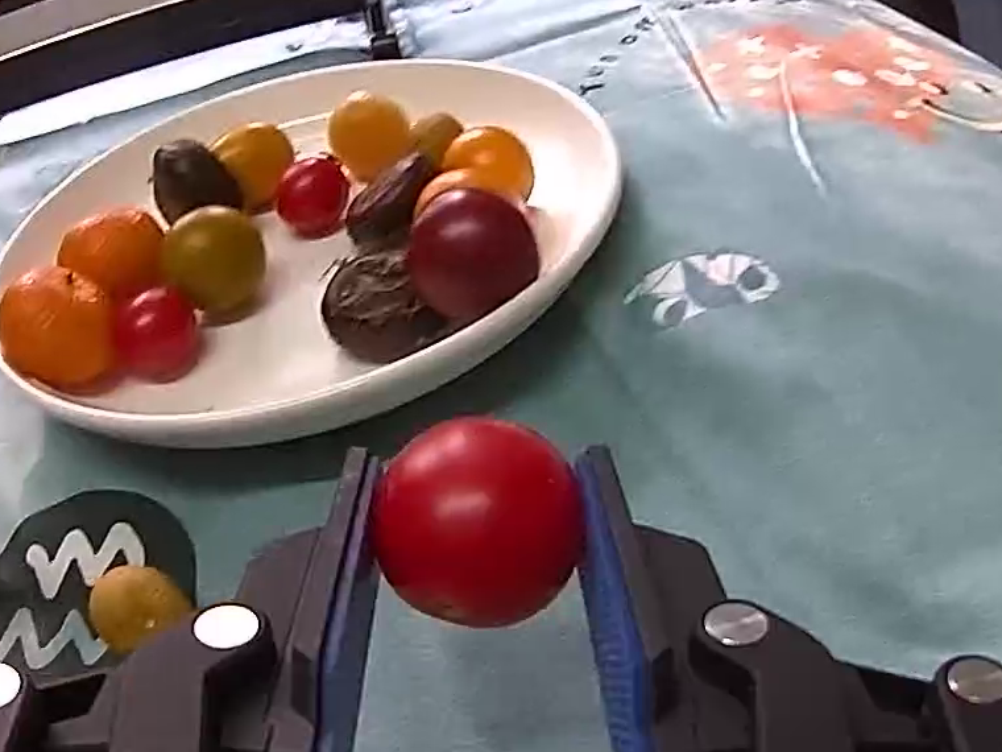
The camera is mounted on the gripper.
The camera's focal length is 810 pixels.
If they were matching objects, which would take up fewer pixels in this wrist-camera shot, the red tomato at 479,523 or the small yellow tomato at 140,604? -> The small yellow tomato
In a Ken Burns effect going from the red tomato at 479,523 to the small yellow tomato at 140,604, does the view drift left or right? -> Left
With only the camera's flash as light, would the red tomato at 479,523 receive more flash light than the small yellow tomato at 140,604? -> Yes
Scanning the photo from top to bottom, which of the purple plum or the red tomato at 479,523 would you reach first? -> The purple plum
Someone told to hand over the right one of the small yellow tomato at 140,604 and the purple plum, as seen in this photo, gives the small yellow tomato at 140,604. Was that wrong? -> Yes
